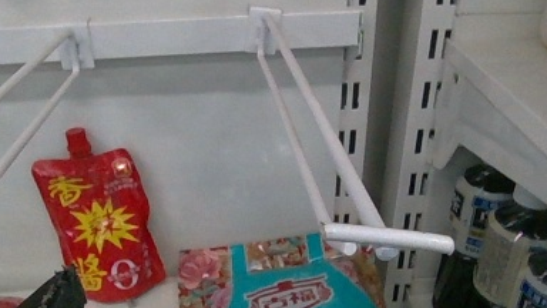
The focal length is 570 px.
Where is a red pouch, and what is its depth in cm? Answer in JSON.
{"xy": [94, 194], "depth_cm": 53.0}
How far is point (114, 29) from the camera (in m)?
0.436
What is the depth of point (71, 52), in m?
0.433
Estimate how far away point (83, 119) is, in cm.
50.0
